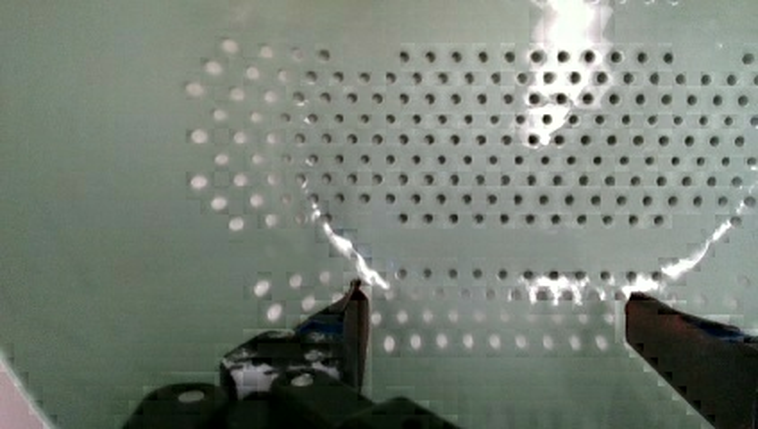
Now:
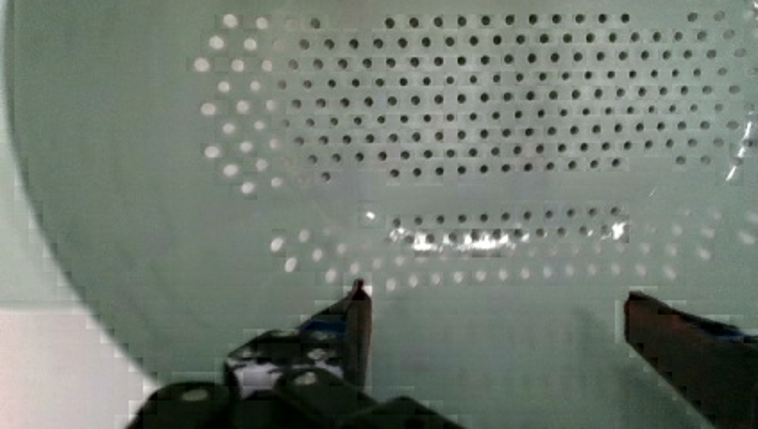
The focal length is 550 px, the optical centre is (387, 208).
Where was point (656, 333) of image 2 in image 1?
on the gripper
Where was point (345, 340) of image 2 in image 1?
on the gripper
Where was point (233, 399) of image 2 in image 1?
on the gripper
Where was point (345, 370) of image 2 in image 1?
on the gripper
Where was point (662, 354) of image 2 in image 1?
on the gripper
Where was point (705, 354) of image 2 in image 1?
on the gripper
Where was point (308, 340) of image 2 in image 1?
on the gripper
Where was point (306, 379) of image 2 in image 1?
on the gripper
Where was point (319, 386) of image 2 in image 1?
on the gripper
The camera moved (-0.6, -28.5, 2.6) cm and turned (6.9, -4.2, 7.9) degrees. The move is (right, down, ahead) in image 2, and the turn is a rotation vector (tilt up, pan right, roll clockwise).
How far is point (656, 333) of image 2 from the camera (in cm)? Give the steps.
In image 1: it moves with the camera, so can't triangulate
Depth ≈ 15.2 cm
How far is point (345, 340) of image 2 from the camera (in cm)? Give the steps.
In image 1: it moves with the camera, so can't triangulate
Depth ≈ 12.2 cm
